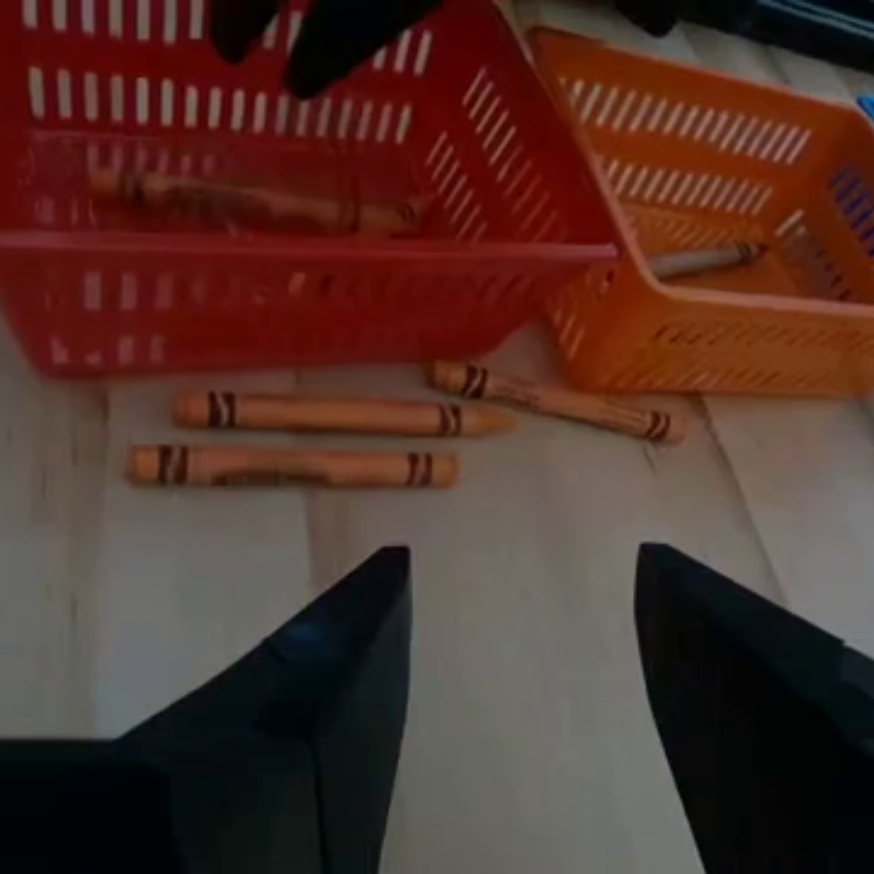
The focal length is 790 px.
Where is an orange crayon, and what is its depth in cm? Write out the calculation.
Pixel: (163, 464)
Endpoints: (129, 464), (457, 468)
Span in pixels = √((457 − 129)² + (468 − 464)²) = 328 px
True span ≈ 8.1 cm
Depth = focal length × true span ÷ span in pixels = 790 × 8.1 ÷ 328 = 19.5 cm
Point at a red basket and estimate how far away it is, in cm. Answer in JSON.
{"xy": [78, 86], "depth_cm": 22.3}
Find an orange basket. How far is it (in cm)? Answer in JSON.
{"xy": [741, 161], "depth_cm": 30.6}
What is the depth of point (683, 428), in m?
0.251
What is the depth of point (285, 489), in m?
0.194
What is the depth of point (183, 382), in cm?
20.1
